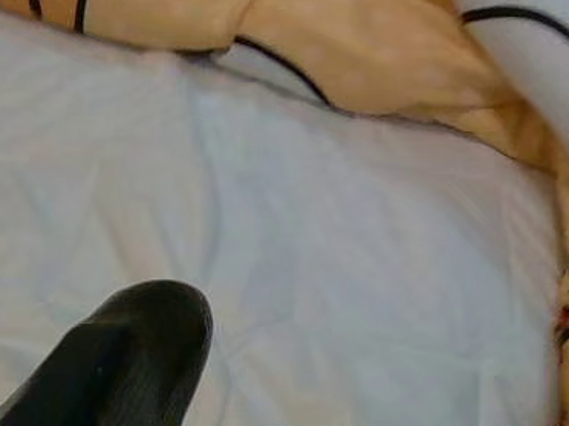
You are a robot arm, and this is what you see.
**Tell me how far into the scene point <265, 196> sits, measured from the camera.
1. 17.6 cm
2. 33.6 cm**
2.

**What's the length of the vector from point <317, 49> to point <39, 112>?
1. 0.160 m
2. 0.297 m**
1.

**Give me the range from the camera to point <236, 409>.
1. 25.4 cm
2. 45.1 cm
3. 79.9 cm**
1.

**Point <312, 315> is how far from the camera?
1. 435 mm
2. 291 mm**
2.

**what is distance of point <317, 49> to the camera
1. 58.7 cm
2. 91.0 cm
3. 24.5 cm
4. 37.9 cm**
4.

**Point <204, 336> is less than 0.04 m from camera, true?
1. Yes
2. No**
2.

